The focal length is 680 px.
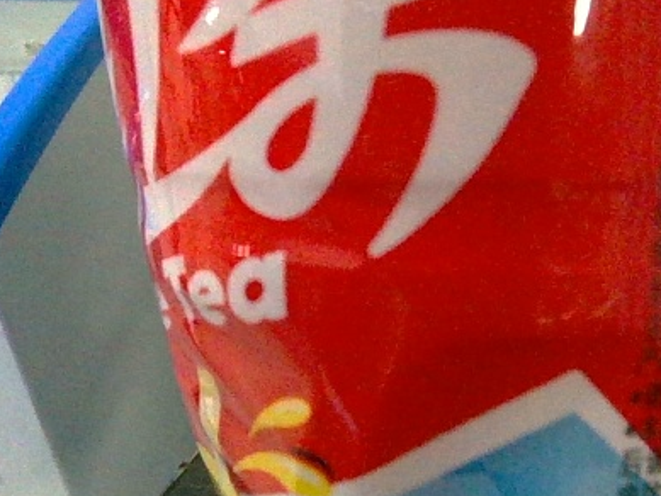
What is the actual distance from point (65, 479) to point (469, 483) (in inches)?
16.04

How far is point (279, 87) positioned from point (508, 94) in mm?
20

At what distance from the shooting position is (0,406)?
37.3 cm

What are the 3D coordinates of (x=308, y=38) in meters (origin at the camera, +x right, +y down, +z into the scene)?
(-0.002, -0.018, 0.058)

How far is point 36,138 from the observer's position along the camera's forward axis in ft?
1.172

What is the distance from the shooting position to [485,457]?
0.201 ft

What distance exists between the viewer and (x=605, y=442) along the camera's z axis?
0.062m

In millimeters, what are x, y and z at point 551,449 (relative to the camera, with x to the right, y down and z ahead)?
(20, 18, 61)

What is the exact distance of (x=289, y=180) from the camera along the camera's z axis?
6.2 cm

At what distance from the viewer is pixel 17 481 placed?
0.411 metres

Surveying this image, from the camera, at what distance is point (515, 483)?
0.062m

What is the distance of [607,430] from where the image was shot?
0.202ft

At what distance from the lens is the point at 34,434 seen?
0.386 metres

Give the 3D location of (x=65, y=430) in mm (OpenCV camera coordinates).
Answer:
(-159, 110, 410)
